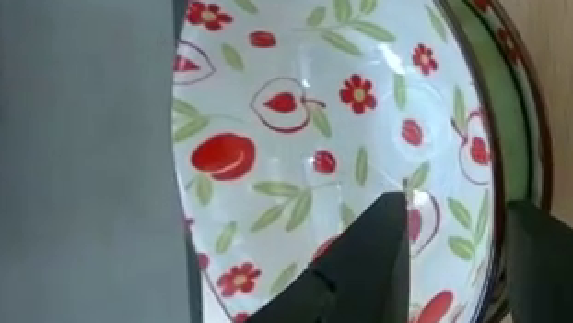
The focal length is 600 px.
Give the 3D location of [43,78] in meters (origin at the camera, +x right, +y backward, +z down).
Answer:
(-0.879, -2.403, -0.313)

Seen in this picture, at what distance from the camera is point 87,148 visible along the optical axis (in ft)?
7.278

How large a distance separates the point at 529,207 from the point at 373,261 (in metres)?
0.033

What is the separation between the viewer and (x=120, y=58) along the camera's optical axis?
208.1 cm

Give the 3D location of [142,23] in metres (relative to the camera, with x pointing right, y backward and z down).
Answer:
(-0.445, -1.995, -0.442)

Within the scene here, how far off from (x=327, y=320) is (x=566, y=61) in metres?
0.183

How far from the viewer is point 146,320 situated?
6.670 ft

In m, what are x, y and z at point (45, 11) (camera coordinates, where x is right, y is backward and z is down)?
(-0.874, -2.386, -0.558)

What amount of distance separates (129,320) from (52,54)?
1.000 metres

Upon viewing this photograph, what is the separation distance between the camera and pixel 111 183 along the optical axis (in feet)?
7.005

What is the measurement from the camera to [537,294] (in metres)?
0.081

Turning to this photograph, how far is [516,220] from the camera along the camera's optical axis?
91 mm

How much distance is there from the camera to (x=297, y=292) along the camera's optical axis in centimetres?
7.1

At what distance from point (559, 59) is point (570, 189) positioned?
0.161 ft

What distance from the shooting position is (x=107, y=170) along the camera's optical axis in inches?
84.58

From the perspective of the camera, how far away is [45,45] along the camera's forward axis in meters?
2.389
